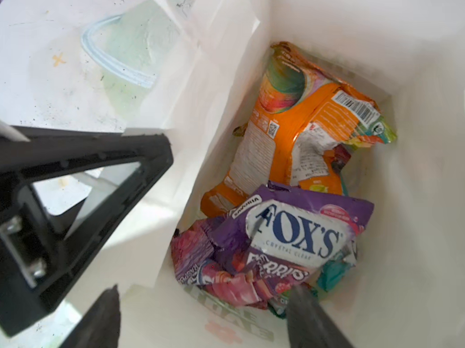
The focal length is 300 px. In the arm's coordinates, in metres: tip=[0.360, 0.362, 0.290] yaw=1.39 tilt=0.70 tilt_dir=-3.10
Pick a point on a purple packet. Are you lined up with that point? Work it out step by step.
Purple packet: pixel (299, 235)
Going straight down, the gripper lands at: (232, 248)
Error right in the picture ≈ 0.045 m
Error up in the picture ≈ 0.010 m
Picture right, in the arm's axes = (cos(yaw), sin(yaw)) = (cos(1.39), sin(1.39)) = (0.180, 0.984)
Picture up, in the arm's axes = (-sin(yaw), cos(yaw)) = (-0.984, 0.180)
Move = error right * picture right + error up * picture up = 0.045 * (0.180, 0.984) + 0.010 * (-0.984, 0.180) = (-0.002, 0.046) m
New position = tip + move = (0.360, 0.362) + (-0.002, 0.046) = (0.358, 0.408) m
Length of the move = sqrt((-0.002)^2 + 0.046^2) = 0.046 m
Lined up (within 0.02 m)? 0.046 >= 0.02, so no
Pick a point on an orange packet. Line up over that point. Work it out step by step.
Orange packet: pixel (294, 136)
Going straight down, the gripper lands at: (232, 248)
Error right in the picture ≈ 0.049 m
Error up in the picture ≈ 0.077 m
Picture right, in the arm's axes = (cos(yaw), sin(yaw)) = (cos(1.39), sin(1.39)) = (0.180, 0.984)
Picture up, in the arm's axes = (-sin(yaw), cos(yaw)) = (-0.984, 0.180)
Move = error right * picture right + error up * picture up = 0.049 * (0.180, 0.984) + 0.077 * (-0.984, 0.180) = (-0.067, 0.062) m
New position = tip + move = (0.360, 0.362) + (-0.067, 0.062) = (0.293, 0.424) m
Length of the move = sqrt((-0.067)^2 + 0.062^2) = 0.091 m
Lined up before the move (within 0.02 m)? 0.091 >= 0.02, so no
